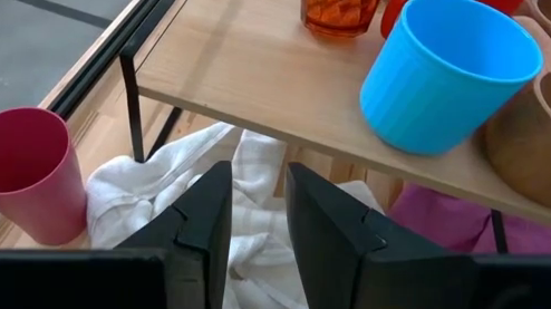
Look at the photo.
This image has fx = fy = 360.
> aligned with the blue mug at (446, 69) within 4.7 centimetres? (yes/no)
No
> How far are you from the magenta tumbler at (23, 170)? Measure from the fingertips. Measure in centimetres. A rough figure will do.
28 centimetres
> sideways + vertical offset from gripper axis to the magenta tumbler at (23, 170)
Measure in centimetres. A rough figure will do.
Left 19 centimetres and down 10 centimetres
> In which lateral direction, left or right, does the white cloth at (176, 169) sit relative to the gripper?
Left
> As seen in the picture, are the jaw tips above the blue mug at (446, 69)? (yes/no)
No
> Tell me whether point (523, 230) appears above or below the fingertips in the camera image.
Below
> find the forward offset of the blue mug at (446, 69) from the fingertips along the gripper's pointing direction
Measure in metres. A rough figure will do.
0.11 metres
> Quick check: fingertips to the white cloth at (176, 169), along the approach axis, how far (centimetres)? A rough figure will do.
24 centimetres
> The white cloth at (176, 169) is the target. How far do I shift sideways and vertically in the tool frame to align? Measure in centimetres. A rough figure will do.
Left 7 centimetres and down 13 centimetres
